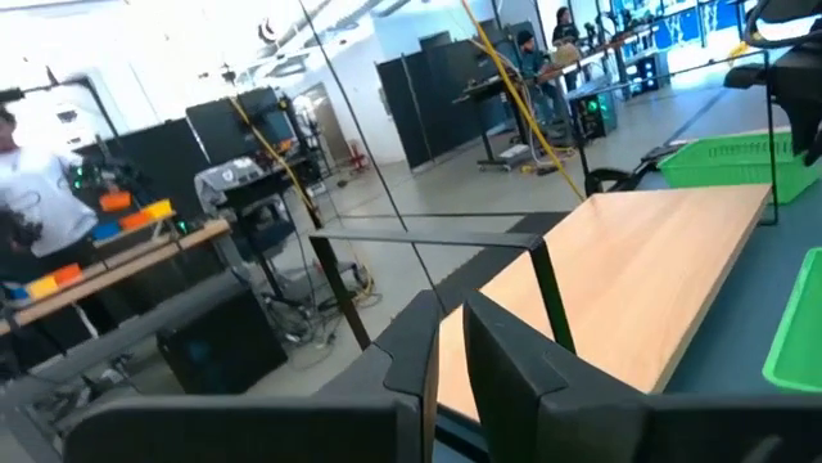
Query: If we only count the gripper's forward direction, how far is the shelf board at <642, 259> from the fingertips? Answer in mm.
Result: 255 mm
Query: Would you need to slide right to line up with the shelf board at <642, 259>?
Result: yes
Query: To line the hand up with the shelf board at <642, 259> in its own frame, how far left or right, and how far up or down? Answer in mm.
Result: right 200 mm / down 95 mm
